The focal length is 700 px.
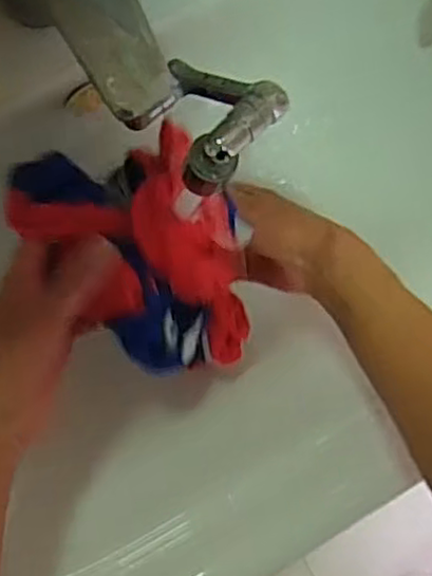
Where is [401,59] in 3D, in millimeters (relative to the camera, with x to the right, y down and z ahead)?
(141, -175, 561)

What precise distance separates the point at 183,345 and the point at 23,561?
197mm

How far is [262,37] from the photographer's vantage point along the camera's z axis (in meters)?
0.579

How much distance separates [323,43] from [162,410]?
32.1cm

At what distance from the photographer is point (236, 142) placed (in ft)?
1.050

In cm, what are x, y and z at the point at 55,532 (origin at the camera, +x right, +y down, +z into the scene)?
(-12.0, 18.3, 51.2)

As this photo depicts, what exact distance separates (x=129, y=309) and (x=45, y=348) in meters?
0.058

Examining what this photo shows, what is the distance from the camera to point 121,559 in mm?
487

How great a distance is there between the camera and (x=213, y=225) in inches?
17.54

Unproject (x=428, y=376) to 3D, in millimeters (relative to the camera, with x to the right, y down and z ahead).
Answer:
(122, 52, 423)

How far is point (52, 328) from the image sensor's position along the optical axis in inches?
14.95

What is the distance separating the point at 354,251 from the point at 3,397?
9.78 inches

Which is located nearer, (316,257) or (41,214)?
(41,214)

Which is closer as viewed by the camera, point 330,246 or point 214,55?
point 330,246

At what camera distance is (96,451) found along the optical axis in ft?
1.796

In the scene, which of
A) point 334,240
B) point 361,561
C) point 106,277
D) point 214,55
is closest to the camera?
point 106,277

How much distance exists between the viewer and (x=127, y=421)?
561mm

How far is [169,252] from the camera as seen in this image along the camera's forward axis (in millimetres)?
403

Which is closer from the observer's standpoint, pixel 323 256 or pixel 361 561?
pixel 323 256

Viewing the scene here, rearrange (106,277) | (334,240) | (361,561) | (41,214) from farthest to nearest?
1. (361,561)
2. (334,240)
3. (41,214)
4. (106,277)

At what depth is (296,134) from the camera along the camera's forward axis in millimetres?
615

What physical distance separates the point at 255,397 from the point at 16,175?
0.256m

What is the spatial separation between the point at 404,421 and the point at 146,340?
0.164 meters
